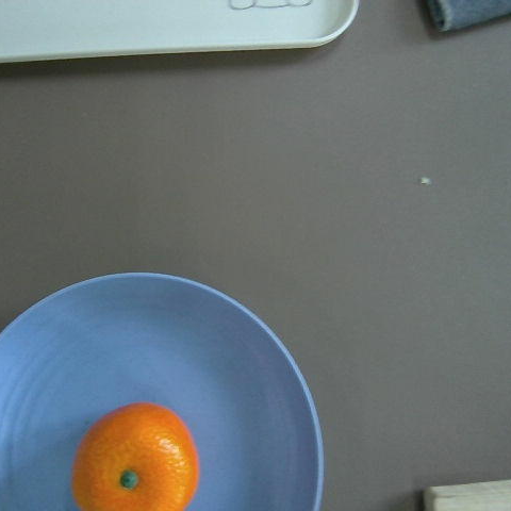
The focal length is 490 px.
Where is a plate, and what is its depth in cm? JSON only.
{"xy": [113, 341], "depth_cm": 33.0}
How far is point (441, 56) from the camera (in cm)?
36.2
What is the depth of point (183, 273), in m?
0.34
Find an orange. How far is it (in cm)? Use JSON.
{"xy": [137, 457], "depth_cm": 27.6}
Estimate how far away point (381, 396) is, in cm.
32.9
